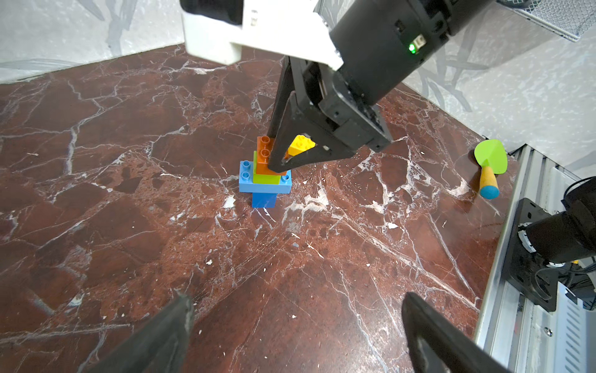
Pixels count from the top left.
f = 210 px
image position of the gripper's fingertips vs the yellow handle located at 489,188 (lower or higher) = lower
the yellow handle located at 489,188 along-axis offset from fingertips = 260mm
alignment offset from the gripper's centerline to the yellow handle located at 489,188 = right by 336mm, down by 82mm
